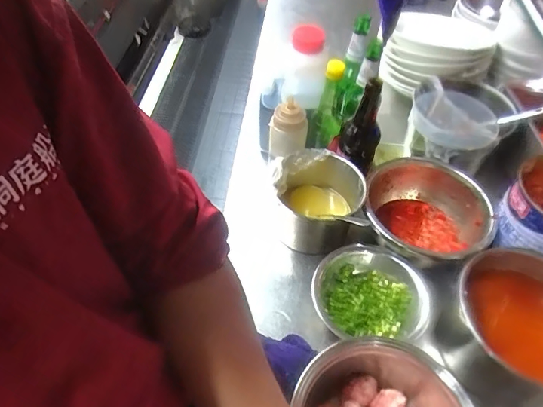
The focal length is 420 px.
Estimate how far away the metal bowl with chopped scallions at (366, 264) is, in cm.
64.3
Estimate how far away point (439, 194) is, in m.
0.666
